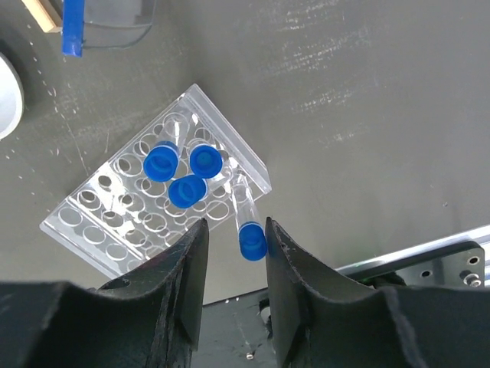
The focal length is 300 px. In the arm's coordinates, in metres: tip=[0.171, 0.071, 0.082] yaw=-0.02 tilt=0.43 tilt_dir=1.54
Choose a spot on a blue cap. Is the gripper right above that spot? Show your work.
Blue cap: pixel (253, 241)
Where the gripper would land: (237, 181)
Error right in the image ≈ 0.007 m
Error up in the image ≈ 0.004 m
Image right, in the arm's axes = (cos(yaw), sin(yaw)) = (cos(-0.02), sin(-0.02)) = (1.000, -0.020)
Image up, in the arm's axes = (-sin(yaw), cos(yaw)) = (0.020, 1.000)
Move = error right × image right + error up × image up = 0.007 × (1.000, -0.020) + 0.004 × (0.020, 1.000) = (0.007, 0.004) m
Goal = tip + move = (0.171, 0.071) + (0.007, 0.004) = (0.178, 0.075) m
Distance to move = √(0.007² + 0.004²) = 0.008 m
Lined up (within 0.02 m)? 0.008 < 0.02, so yes
